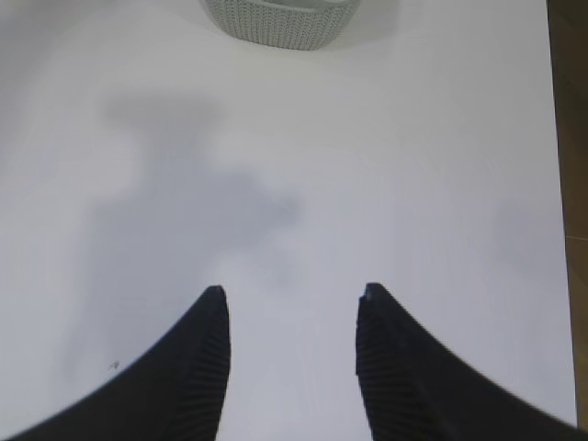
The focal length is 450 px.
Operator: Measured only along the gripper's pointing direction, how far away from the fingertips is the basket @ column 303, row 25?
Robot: ~323 mm.
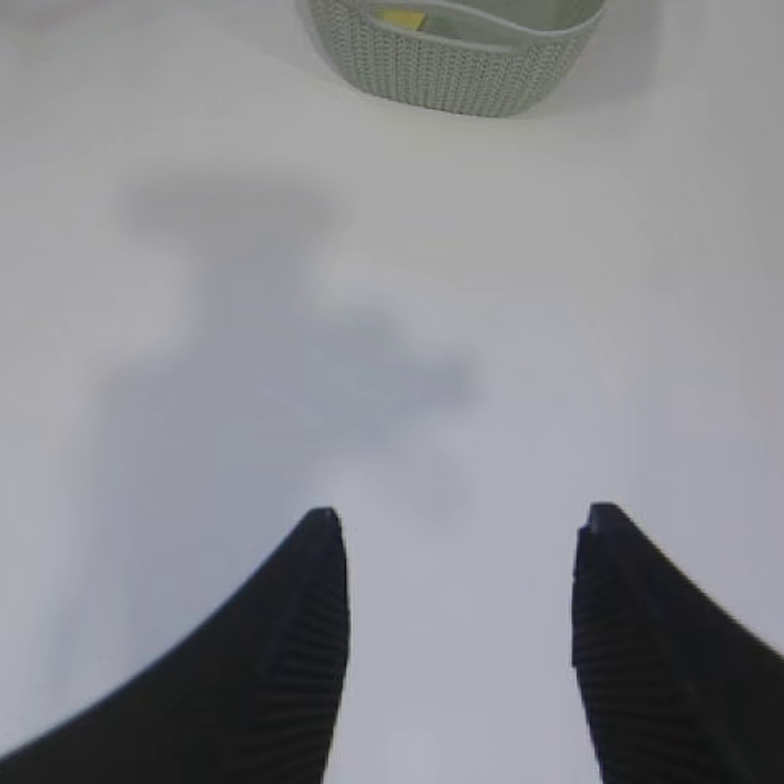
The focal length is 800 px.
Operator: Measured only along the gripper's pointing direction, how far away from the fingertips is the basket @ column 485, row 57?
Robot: ~304 mm.
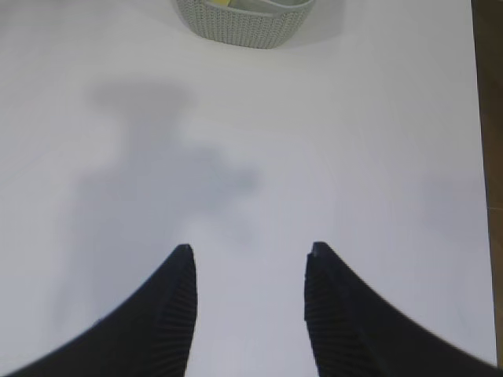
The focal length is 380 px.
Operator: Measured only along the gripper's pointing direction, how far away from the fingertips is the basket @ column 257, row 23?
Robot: ~312 mm.
